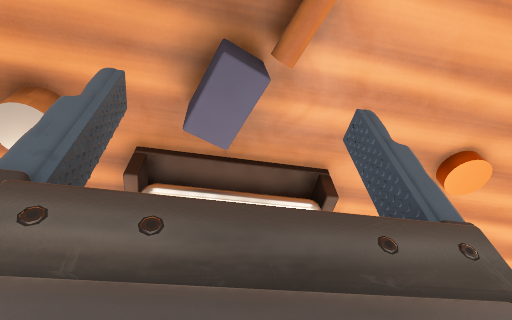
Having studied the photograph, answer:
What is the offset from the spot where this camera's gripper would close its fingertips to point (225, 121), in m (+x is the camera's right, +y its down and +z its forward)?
(-0.015, 0.000, 0.054)

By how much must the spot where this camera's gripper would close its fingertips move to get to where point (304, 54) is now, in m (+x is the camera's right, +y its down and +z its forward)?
(0.042, -0.054, 0.078)

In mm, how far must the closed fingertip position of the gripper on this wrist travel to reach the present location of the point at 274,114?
110

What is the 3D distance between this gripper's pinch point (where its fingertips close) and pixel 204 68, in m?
0.10

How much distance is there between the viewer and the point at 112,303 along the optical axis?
0.05m

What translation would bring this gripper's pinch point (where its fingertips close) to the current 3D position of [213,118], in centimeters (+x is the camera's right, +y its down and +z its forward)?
(-2.3, -0.2, 5.3)

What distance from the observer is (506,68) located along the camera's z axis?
24.4cm

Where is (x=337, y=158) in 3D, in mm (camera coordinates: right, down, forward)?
(77, -1, 288)

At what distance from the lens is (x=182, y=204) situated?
64mm

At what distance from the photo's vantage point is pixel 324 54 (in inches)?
9.04

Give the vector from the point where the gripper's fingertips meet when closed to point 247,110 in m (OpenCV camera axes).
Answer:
(0.000, -0.007, 0.052)

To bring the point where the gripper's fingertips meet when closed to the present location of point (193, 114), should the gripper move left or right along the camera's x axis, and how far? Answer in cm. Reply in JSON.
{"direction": "left", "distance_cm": 3.6}

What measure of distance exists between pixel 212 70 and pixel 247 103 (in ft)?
0.10

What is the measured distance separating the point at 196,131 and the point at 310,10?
0.10m

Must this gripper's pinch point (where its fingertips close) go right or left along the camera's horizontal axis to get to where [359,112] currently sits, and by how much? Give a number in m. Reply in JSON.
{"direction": "right", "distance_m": 0.057}

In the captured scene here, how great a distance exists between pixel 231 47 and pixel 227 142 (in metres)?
0.06

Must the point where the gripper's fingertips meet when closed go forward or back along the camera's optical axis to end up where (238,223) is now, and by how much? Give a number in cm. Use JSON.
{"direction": "back", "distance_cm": 8.7}

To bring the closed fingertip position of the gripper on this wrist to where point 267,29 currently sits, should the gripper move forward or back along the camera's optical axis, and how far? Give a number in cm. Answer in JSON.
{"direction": "forward", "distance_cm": 6.7}

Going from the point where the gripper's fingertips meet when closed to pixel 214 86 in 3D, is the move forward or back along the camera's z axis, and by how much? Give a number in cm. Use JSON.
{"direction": "forward", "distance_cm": 4.1}

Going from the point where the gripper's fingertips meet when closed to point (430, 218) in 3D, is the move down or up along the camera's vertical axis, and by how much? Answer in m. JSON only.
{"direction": "down", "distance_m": 0.044}
